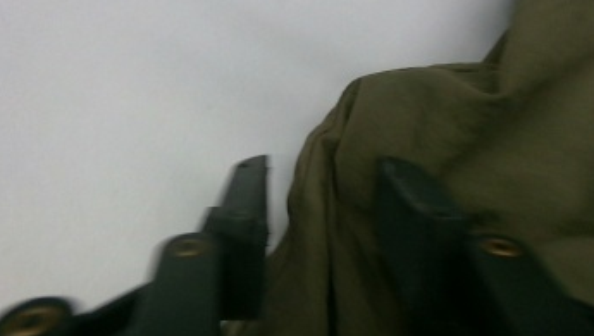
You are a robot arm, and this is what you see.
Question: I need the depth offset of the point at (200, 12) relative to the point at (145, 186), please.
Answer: 0.9 inches

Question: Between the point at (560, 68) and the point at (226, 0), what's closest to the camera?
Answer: the point at (560, 68)

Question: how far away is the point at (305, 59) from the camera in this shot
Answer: 5.7 inches

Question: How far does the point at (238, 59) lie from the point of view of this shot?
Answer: 5.8 inches

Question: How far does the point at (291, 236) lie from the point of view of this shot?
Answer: 4.1 inches

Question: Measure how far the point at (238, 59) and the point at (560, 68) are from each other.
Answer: 4.2 inches

